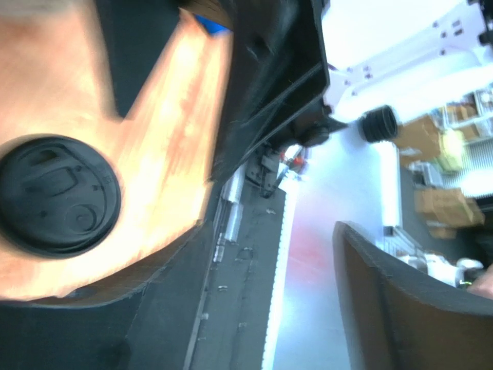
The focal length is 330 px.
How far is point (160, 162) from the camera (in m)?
0.407
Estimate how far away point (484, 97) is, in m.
3.820
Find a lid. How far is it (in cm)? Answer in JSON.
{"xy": [53, 195], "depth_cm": 21.5}
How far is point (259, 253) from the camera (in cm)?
49.4
